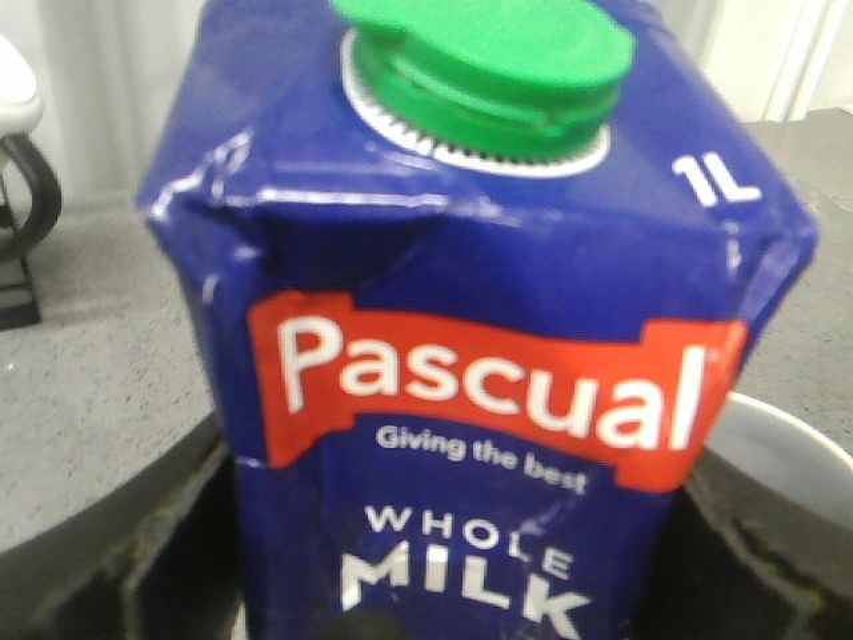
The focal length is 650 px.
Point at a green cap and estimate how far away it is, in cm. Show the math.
Position in the image: (513, 79)
Opposite edges: (364, 80), (620, 80)
Apparent size = 620 - 364 = 256 px
Physical size: about 2.5 cm
Depth = focal length * physical size / apparent size = 650 * 2.5 / 256 = 6.3 cm
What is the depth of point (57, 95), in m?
0.45
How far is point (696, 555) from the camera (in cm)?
7.6
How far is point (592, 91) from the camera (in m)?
0.06
